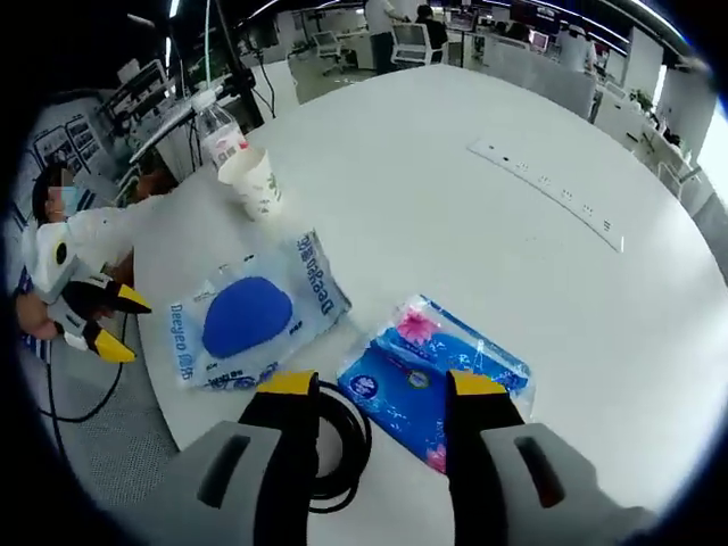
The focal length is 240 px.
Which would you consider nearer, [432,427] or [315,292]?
[432,427]

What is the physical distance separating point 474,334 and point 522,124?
18.95 inches

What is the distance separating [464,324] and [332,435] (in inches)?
5.71

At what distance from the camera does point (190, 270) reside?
0.256m

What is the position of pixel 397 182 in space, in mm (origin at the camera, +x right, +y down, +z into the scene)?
(27, -107, 295)

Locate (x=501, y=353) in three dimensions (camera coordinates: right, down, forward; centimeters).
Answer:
(10.5, 7.4, 17.3)

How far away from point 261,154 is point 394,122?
0.875 ft

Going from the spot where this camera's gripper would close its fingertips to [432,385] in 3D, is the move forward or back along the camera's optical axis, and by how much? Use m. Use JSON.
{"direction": "forward", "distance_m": 0.029}

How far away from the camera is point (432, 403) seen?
6.06 inches

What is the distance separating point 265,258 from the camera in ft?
0.784

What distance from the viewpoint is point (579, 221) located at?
24.2 cm

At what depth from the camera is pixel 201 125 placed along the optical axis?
0.199m

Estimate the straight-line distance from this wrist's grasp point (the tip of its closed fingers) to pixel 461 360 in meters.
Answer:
0.073

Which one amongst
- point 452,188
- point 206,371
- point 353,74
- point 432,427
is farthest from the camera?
point 353,74

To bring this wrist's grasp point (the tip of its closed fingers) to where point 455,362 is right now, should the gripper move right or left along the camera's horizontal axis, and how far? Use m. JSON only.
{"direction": "right", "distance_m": 0.050}

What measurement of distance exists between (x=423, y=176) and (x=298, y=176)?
0.590ft

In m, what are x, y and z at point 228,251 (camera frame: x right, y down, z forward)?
(-0.189, -0.018, 0.263)

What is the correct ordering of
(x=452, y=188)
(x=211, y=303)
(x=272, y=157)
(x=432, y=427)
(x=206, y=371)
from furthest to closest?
1. (x=272, y=157)
2. (x=452, y=188)
3. (x=211, y=303)
4. (x=206, y=371)
5. (x=432, y=427)

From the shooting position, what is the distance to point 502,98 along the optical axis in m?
0.474

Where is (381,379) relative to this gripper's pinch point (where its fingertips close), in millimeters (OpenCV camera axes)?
(-7, 33, 45)

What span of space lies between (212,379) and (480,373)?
0.242 meters

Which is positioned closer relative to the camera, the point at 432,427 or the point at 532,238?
the point at 432,427

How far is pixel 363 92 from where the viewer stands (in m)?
0.509

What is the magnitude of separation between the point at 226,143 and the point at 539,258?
0.392 meters

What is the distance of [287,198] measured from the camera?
0.988 ft

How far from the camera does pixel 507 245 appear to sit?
233 millimetres

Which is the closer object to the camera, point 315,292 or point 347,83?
point 315,292
